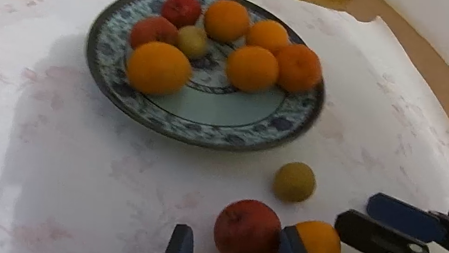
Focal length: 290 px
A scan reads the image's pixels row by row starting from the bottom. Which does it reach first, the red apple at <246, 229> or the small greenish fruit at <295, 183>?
The red apple

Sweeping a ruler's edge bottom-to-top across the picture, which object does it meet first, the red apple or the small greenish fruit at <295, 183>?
The red apple

